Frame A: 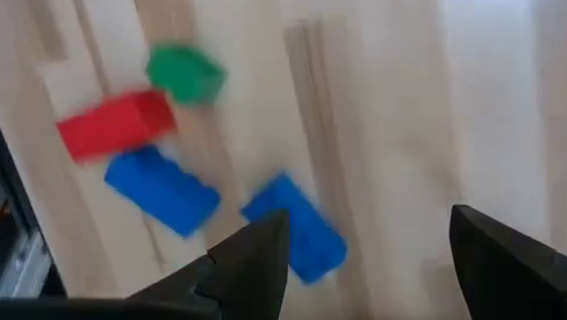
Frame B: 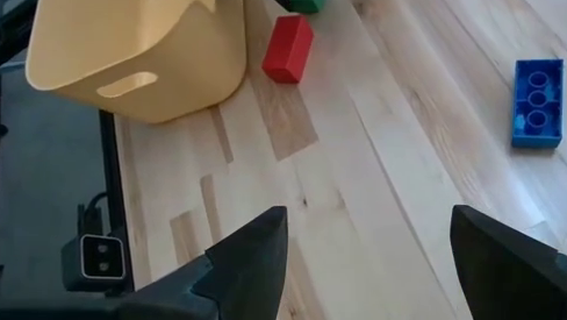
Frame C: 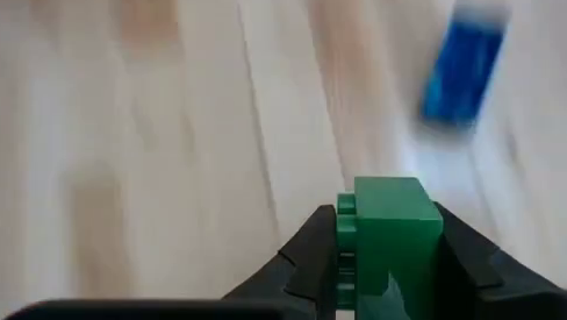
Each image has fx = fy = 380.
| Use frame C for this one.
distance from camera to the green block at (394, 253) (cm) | 8.1 |
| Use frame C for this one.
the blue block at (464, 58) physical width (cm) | 3.2 |
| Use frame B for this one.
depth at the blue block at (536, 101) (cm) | 28.2 |
